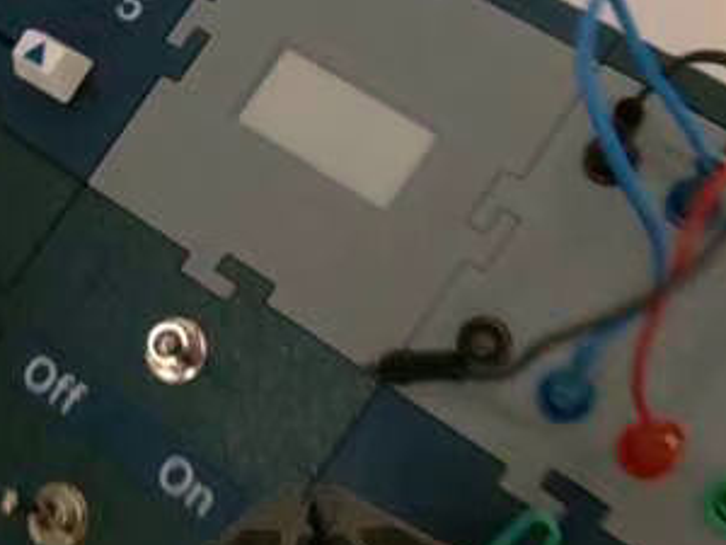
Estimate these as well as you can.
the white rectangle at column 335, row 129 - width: 2.4 cm
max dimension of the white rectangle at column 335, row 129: 4.9 cm
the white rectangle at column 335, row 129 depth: 27.3 cm
